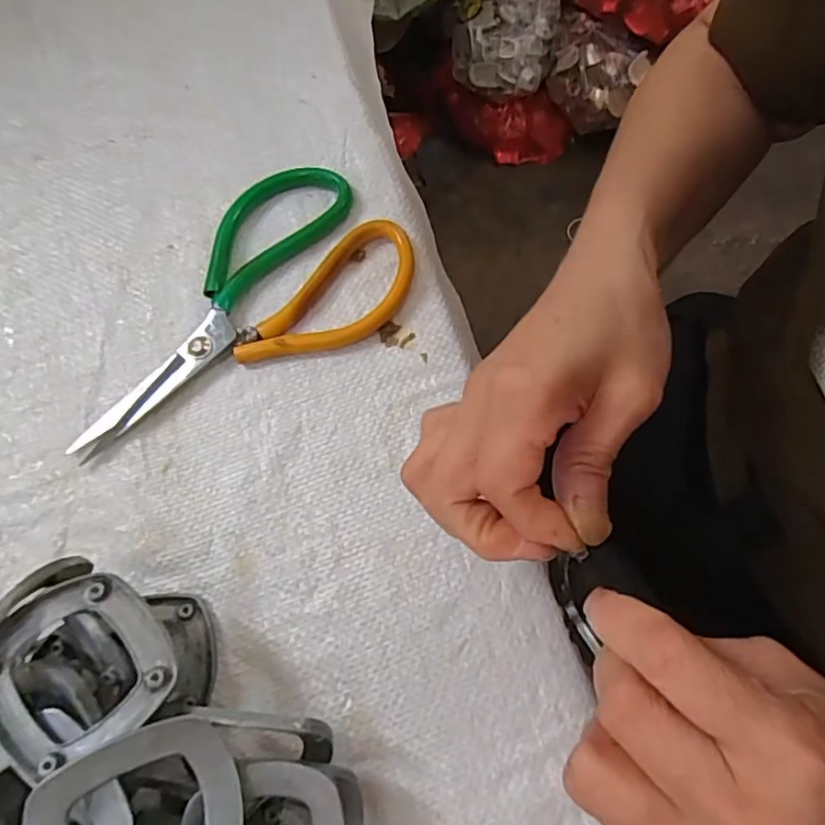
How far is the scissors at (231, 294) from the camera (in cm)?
32.7
